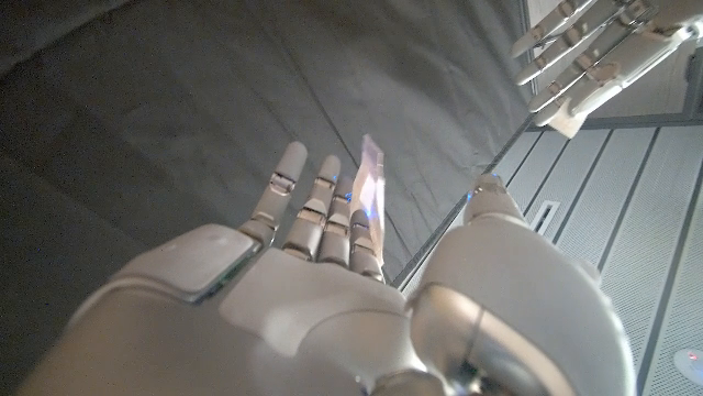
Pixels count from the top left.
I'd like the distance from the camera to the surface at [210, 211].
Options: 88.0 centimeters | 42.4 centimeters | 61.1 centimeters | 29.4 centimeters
42.4 centimeters
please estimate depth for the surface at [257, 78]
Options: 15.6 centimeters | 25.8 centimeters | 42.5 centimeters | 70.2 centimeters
42.5 centimeters
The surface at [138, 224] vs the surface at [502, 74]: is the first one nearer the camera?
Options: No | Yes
Yes
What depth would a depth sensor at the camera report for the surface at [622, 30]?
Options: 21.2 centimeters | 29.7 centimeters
21.2 centimeters
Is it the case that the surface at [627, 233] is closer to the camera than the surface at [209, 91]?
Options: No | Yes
No
